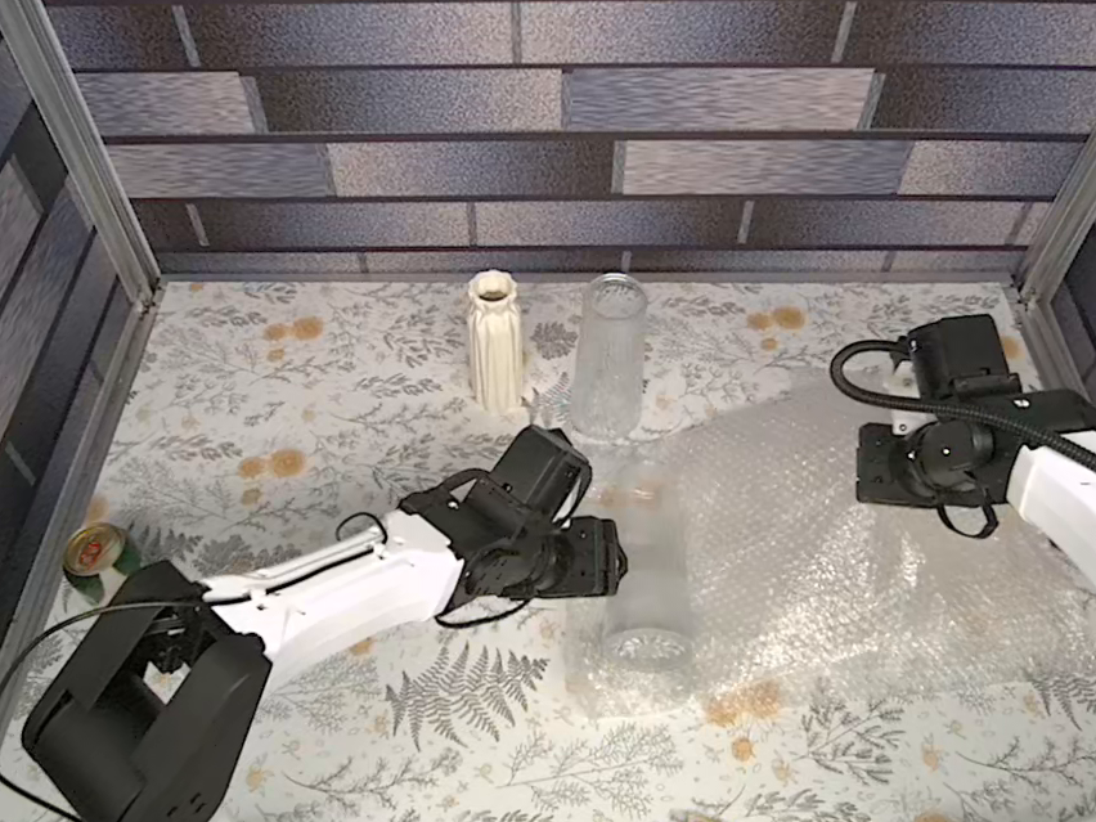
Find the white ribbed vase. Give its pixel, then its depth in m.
(494, 295), 0.987 m
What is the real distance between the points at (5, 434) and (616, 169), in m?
0.74
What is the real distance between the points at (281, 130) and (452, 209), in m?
0.23
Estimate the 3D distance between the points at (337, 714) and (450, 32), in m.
0.71
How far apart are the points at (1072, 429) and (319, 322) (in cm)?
87.2
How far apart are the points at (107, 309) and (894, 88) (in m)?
1.01
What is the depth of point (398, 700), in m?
0.89
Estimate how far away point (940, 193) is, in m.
1.18
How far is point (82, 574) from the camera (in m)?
0.85
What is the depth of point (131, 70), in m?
1.03
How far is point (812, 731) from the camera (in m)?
0.87
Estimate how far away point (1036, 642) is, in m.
0.90
